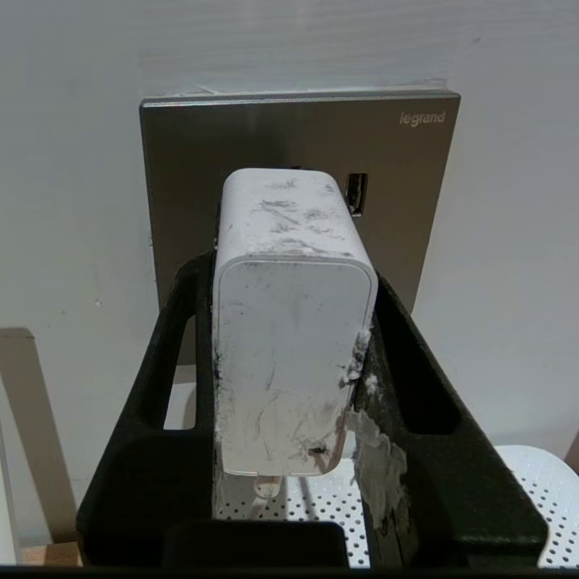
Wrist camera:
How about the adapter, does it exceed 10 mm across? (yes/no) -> Yes.
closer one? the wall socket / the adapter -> It looks like the adapter is nearer.
